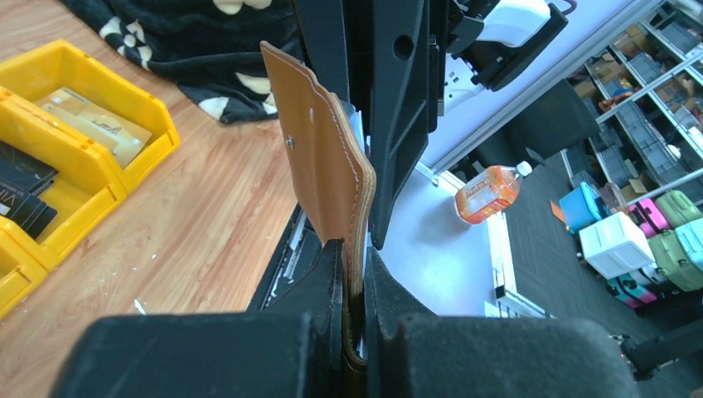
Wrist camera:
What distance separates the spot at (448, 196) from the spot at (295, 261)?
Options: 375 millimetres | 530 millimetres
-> 530 millimetres
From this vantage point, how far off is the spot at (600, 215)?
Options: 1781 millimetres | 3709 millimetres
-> 3709 millimetres
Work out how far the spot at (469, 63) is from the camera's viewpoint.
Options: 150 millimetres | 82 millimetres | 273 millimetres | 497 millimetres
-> 497 millimetres
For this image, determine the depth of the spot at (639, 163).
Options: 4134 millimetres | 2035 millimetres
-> 4134 millimetres
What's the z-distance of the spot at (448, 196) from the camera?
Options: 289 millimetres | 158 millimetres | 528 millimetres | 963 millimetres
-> 963 millimetres
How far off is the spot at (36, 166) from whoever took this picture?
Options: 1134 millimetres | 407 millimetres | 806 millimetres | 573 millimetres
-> 407 millimetres
